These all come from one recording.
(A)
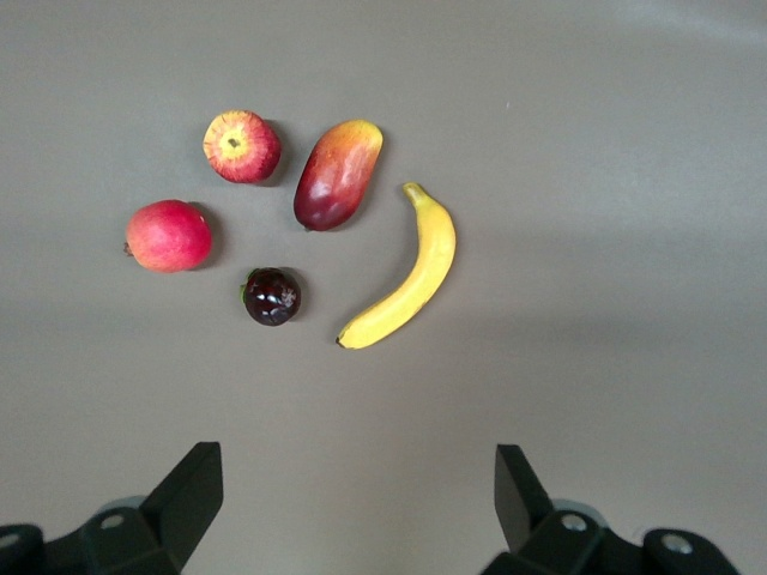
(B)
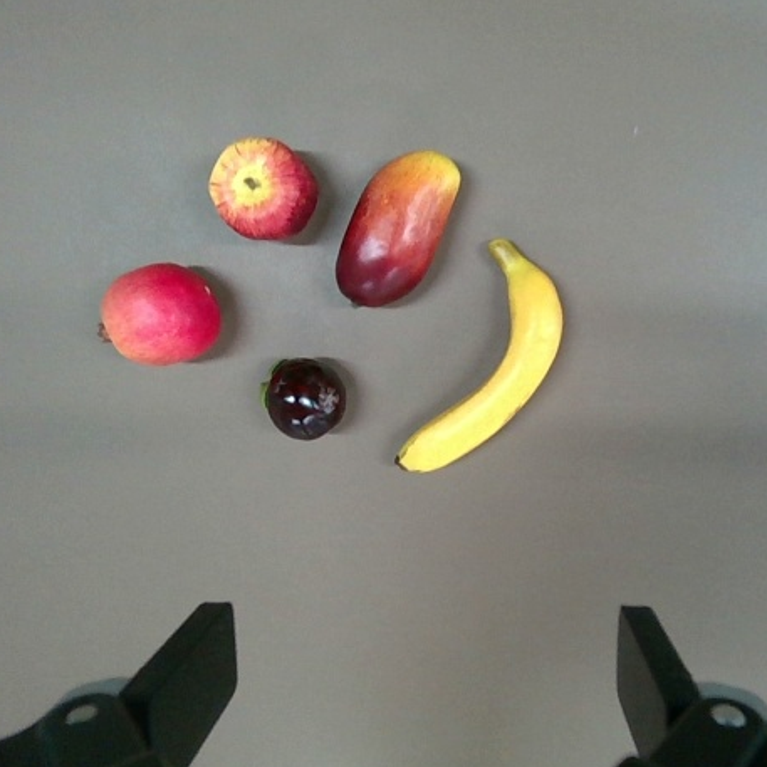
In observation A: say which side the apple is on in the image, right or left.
left
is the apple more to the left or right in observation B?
left
